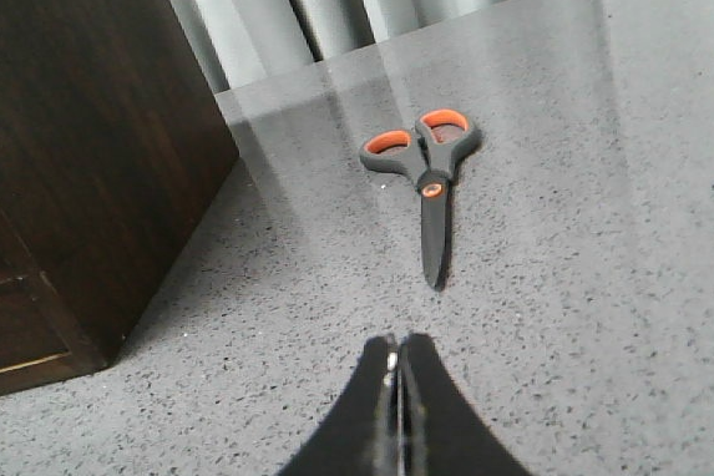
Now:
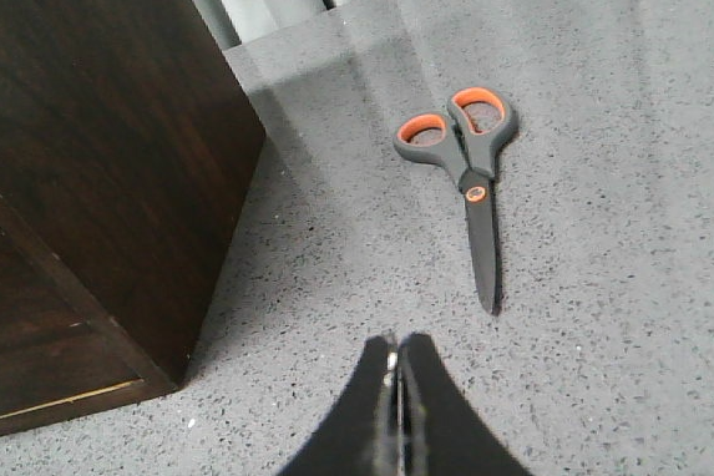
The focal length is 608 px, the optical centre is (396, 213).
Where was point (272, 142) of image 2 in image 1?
[243, 162]
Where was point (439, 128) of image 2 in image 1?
[404, 143]
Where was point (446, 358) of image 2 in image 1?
[385, 329]
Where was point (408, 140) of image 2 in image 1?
[373, 152]
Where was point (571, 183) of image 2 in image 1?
[526, 183]
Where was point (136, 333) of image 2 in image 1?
[67, 296]
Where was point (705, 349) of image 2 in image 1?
[644, 310]
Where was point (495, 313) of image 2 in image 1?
[439, 289]
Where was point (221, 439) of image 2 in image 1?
[142, 409]
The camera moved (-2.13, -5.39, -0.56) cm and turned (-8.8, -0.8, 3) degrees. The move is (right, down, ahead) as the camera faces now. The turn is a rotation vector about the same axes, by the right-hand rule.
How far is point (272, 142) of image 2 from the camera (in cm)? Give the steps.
Same point in image 1: (243, 162)
Lens distortion: small
Corrected for the turn = (243, 162) rotated by (8.8, 0.8, -3) degrees = (243, 74)
Shift in y = 74 - 142 = -68 px
Pixels from centre = 74 - 213 = -139 px
Depth = (focal length * move down - pixels from centre * move ahead) / shift = (608 * (-5.39) - (-139) * (-0.56)) / (-68) = (-3277.12 - 77.84) / (-68) = -3354.96 / (-68) = 49.3 cm
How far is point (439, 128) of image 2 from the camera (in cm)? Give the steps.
Same point in image 1: (404, 143)
Lens distortion: small
Corrected for the turn = (404, 143) rotated by (8.8, 0.8, -3) degrees = (407, 45)
Shift in y = 45 - 128 = -83 px
Pixels from centre = 45 - 213 = -168 px
Depth = (focal length * move down - pixels from centre * move ahead) / shift = (608 * (-5.39) - (-168) * (-0.56)) / (-83) = (-3277.12 - 94.08) / (-83) = -3371.2 / (-83) = 40.6 cm
